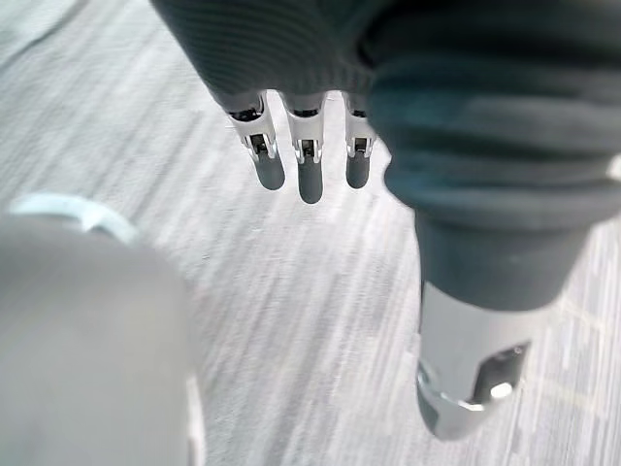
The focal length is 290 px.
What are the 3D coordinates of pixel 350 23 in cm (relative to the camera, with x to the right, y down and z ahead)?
(0.5, -3.6, 4.9)

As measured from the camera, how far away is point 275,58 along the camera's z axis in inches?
2.75

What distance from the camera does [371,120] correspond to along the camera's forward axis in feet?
0.186

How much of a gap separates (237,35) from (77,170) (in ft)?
1.700

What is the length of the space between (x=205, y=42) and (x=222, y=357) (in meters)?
0.519

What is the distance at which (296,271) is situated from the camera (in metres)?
0.578

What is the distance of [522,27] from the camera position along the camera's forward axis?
0.037 metres

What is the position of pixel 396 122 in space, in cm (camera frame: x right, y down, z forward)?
(1.3, -2.0, 5.0)

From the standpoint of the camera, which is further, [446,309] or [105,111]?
[105,111]

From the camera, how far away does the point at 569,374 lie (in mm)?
992

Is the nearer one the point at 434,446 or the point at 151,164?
the point at 151,164

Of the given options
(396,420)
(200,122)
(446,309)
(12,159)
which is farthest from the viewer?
(396,420)

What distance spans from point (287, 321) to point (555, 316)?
961 millimetres

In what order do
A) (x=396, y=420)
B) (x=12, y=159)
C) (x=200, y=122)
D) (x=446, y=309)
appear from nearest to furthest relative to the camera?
(x=446, y=309) → (x=12, y=159) → (x=200, y=122) → (x=396, y=420)

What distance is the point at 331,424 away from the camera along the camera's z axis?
0.576 metres

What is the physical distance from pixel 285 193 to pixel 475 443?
78.5 cm

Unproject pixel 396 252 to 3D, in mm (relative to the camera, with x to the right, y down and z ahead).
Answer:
(184, 28, 698)

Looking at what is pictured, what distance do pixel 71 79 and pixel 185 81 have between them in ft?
0.549

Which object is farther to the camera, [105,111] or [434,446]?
[434,446]

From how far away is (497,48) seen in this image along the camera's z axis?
39 mm

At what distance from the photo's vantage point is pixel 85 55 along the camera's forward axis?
46.3cm

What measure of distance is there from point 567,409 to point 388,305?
836 millimetres

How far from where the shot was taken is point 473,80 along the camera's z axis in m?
0.042
